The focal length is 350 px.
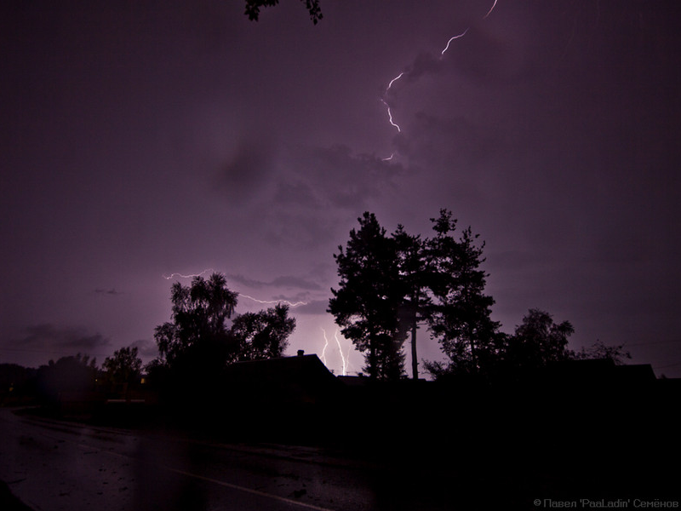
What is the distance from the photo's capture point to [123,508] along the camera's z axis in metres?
6.52

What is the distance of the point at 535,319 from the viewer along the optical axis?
52275 mm

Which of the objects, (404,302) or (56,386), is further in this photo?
(56,386)

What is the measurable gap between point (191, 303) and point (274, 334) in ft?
77.5

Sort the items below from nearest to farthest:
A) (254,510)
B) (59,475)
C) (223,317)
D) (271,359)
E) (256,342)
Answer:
(254,510), (59,475), (271,359), (223,317), (256,342)

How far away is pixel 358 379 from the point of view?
4562 cm

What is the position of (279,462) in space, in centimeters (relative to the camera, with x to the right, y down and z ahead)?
(-202, 699, 1164)

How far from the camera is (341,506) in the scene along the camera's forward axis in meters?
6.53

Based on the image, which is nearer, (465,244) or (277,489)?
(277,489)

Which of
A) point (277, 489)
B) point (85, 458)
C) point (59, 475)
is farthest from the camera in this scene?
point (85, 458)

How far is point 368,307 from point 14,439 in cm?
2426

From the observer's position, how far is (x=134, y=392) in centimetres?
4520

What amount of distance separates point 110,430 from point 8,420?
1624 centimetres

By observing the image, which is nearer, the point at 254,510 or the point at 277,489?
the point at 254,510

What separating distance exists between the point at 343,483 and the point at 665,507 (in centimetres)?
635

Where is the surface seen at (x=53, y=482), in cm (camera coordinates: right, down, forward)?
(-702, 559, 858)

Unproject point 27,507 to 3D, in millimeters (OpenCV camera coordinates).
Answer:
(-5717, 4634, 6418)

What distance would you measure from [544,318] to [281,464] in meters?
52.2

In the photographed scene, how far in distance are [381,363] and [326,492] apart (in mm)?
28730

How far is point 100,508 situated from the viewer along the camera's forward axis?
6.48m

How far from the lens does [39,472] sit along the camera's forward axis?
9.77 meters

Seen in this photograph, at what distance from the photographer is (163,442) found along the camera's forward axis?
57.8 ft

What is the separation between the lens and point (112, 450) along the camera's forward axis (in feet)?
46.3
